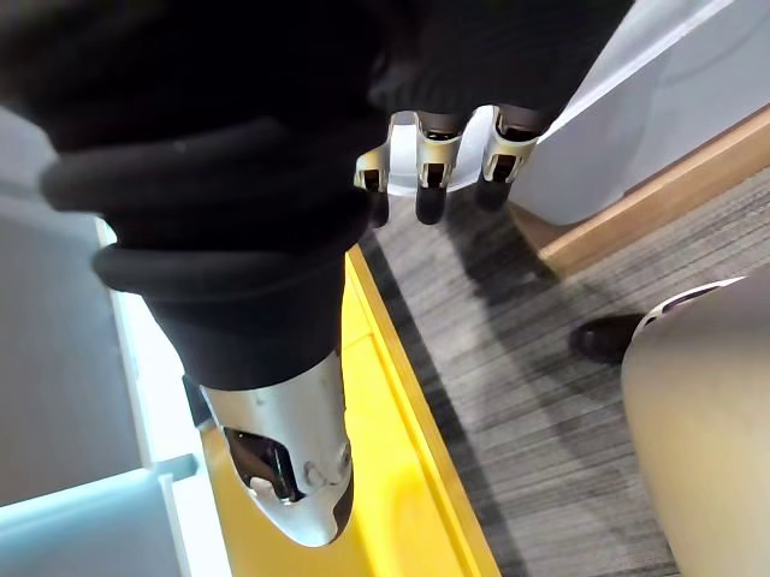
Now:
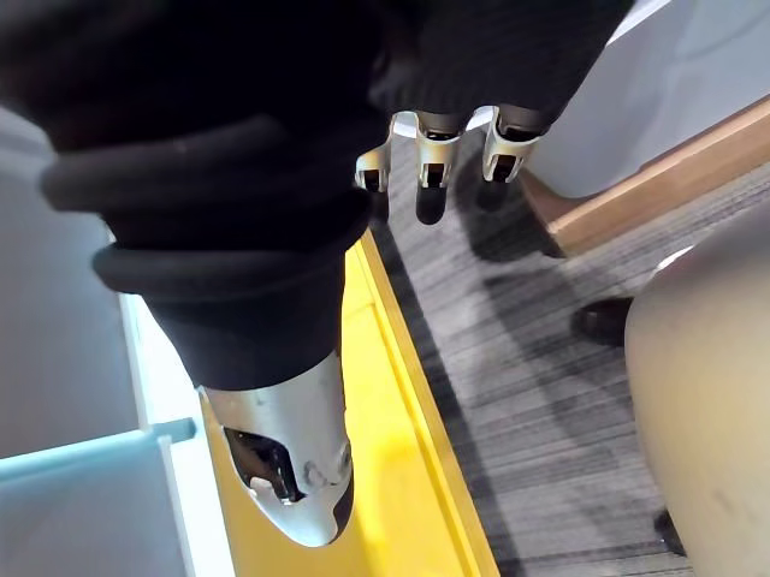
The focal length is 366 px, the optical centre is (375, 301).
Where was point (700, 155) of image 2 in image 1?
[681, 180]
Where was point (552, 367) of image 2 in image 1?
[554, 387]
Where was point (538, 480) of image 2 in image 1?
[548, 504]
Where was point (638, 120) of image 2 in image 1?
[617, 154]
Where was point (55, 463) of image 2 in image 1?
[57, 508]
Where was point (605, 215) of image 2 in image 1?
[594, 239]
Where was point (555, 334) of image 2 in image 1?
[554, 354]
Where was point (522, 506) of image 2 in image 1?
[533, 532]
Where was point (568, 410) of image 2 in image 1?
[573, 430]
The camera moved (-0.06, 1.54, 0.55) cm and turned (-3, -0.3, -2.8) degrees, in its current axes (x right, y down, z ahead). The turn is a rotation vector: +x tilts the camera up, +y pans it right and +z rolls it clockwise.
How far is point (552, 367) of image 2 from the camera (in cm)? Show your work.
Match in image 1: (554, 387)
Lens distortion: small
Corrected for the turn = (554, 387) rotated by (3, 0.3, 2.8) degrees = (550, 376)
Disparity in y = 376 - 367 = 9 px, too small to triangulate
Estimated depth ≈ 57.2 cm
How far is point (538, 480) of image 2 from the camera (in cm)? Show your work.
Match in image 1: (548, 504)
Lens distortion: small
Corrected for the turn = (548, 504) rotated by (3, 0.3, 2.8) degrees = (536, 488)
Disparity in y = 488 - 480 = 8 px, too small to triangulate
Estimated depth ≈ 57.2 cm
